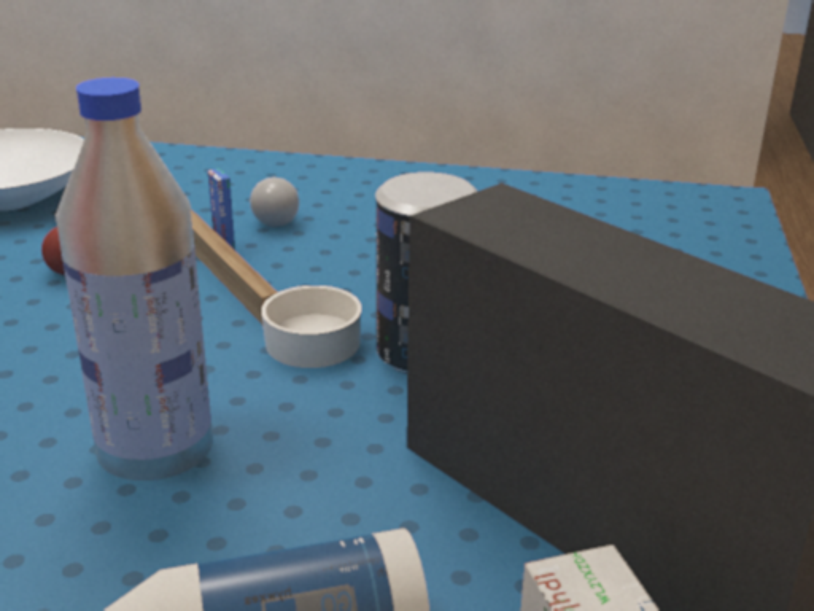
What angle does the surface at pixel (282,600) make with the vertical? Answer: 59°.
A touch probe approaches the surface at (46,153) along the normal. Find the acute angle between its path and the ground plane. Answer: 50°.
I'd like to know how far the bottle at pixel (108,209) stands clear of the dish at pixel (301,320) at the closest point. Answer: 0.079 m.
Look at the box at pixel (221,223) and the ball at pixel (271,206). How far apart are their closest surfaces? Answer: 0.035 m.
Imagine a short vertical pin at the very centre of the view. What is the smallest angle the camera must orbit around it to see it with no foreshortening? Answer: 29°.
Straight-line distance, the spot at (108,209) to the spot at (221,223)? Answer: 0.314 m.
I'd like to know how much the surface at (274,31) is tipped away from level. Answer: 90°.
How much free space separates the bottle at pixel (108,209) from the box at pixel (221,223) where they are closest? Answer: 0.222 m.
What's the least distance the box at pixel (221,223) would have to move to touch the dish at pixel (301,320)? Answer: 0.125 m.
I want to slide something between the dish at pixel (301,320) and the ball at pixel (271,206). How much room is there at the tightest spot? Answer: 0.153 m.
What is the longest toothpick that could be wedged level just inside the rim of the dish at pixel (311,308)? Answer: 0.064 m.
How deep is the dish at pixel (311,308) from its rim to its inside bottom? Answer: 0.022 m.
